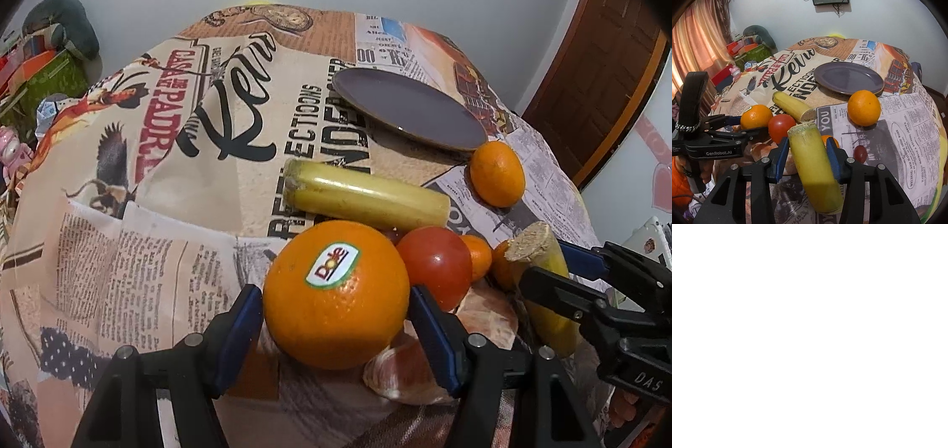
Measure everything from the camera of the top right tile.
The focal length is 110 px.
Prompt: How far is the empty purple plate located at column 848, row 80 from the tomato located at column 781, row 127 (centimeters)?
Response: Straight line: 21.4 centimeters.

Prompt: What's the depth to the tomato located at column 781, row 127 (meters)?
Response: Depth: 0.153 meters.

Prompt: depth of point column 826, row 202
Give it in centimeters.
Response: It's roughly 7.0 centimeters from the lens.

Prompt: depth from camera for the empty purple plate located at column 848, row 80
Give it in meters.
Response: I'd say 0.261 meters.

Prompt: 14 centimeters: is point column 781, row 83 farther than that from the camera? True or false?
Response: true

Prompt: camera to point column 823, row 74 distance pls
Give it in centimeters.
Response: 27.8 centimeters, roughly.

